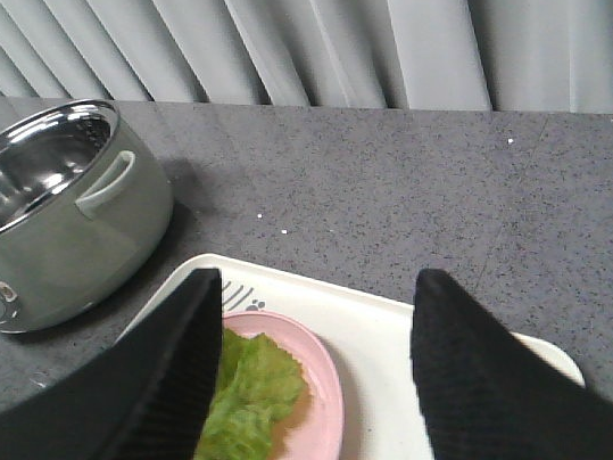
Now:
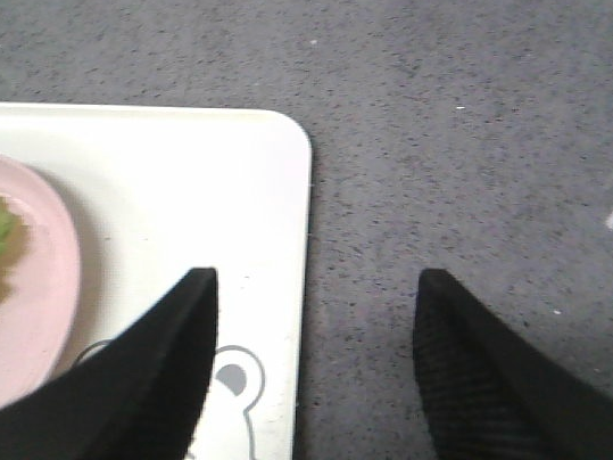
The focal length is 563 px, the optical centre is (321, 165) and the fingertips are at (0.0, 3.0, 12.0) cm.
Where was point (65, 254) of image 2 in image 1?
[332, 430]
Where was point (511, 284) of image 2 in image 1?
out of view
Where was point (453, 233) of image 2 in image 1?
out of view
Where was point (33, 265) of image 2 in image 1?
[307, 434]
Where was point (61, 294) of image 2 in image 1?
[323, 458]
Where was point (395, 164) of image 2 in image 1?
out of view
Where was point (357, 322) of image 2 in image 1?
out of view
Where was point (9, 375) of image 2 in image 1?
out of view
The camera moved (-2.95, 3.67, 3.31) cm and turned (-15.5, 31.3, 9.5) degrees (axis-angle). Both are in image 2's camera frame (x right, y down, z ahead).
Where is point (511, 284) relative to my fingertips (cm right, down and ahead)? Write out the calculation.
In image 1: out of view, so can't triangulate
Depth by eye ≈ 31.7 cm
Right of the camera = (x - centre x) · depth / focal length = (511 - 321) · 31.7 / 563 = 10.7 cm
Down from the camera = (y - centre y) · depth / focal length = (284 - 165) · 31.7 / 563 = 6.7 cm
From the fingertips = (right, down, depth) - fingertips = (10.7, 6.7, 31.7) - (0.0, 3.0, 12.0) = (10.7, 3.7, 19.7) cm
Is that point where the fingertips would close? no
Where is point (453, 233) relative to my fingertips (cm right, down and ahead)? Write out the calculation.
In image 1: out of view, so can't triangulate
Depth by eye ≈ 33.5 cm
Right of the camera = (x - centre x) · depth / focal length = (453 - 321) · 33.5 / 563 = 7.9 cm
Down from the camera = (y - centre y) · depth / focal length = (233 - 165) · 33.5 / 563 = 4.0 cm
From the fingertips = (right, down, depth) - fingertips = (7.9, 4.0, 33.5) - (0.0, 3.0, 12.0) = (7.9, 1.0, 21.5) cm
Is that point where the fingertips would close? no
